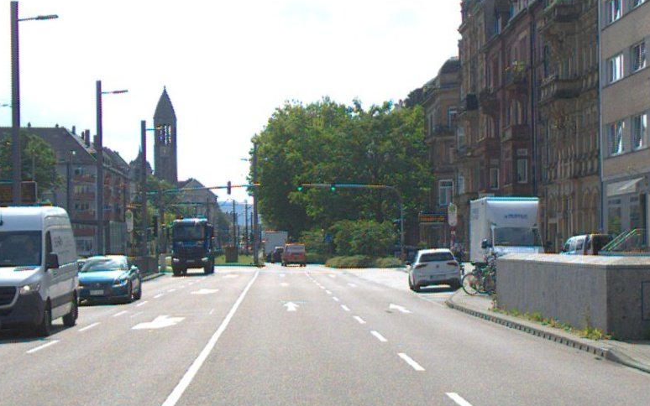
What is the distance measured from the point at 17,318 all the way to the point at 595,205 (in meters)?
46.9

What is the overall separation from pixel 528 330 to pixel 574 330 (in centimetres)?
235

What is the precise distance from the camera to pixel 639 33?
61784mm

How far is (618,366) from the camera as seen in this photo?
764 inches

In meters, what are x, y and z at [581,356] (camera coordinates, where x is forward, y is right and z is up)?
(21.13, 4.02, -2.29)

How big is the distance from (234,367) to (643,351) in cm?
644

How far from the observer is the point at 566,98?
7479cm

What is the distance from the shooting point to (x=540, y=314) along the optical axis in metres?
28.5

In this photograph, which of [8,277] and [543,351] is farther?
[8,277]

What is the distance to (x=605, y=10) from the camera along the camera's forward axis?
68467mm

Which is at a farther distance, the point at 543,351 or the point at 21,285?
the point at 21,285

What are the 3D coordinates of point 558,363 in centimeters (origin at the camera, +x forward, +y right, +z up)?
(1963, 340, -224)

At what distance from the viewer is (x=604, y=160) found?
6860 centimetres

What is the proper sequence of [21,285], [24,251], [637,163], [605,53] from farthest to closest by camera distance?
[605,53] > [637,163] > [24,251] > [21,285]

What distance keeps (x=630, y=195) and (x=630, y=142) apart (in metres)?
2.55

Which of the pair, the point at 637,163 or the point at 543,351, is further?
the point at 637,163

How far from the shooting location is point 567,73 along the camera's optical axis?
251ft

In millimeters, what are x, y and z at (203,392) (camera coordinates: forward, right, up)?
(15185, -1362, -2030)

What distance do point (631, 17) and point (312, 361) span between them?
152 ft

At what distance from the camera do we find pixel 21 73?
43062mm

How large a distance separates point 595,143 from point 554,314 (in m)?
44.0

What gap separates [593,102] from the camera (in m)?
70.6

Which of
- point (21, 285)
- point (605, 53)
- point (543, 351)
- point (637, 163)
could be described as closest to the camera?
point (543, 351)
